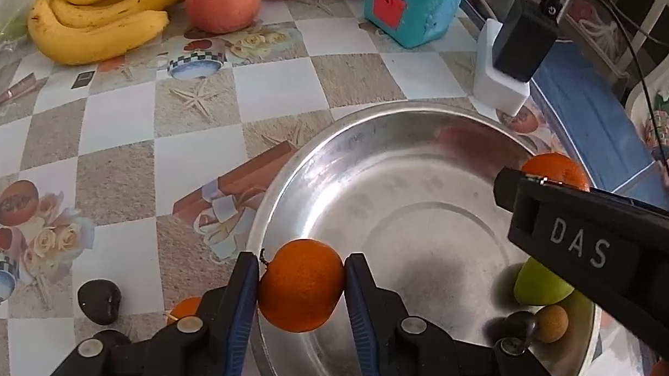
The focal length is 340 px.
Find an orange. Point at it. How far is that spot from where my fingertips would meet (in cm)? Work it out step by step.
Where the fingertips would meet: at (296, 260), depth ≈ 13.1 cm
Orange: at (302, 285), depth ≈ 11.0 cm
Ahead = object depth − fingertip depth = 11.0 − 13.1 = -2.1 cm
Right of the fingertips ≈ 0.2 cm
Down from the fingertips ≈ 0.3 cm
Distance = √(ahead² + right² + down²) = √((-2.1)² + 0.2² + 0.3²) = 2.1 cm
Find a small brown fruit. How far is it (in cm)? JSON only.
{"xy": [553, 319], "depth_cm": 15.2}
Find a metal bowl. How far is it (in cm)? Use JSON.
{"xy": [393, 184], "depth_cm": 22.0}
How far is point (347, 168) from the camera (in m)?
0.21
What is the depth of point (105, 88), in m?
0.26
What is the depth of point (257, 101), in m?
0.25
